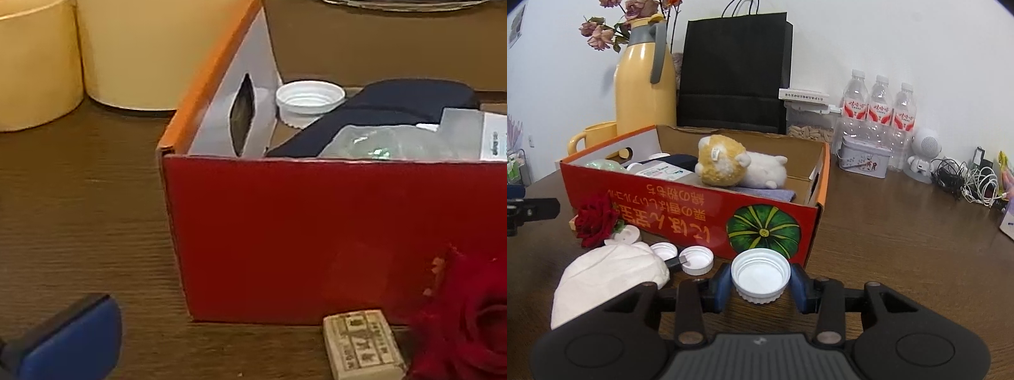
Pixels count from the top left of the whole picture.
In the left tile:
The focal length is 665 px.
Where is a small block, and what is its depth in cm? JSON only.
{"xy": [362, 341], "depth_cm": 21.4}
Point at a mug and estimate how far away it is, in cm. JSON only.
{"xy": [10, 67], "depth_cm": 38.2}
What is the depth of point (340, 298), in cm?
22.9
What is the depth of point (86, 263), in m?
0.273
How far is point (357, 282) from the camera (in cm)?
22.5
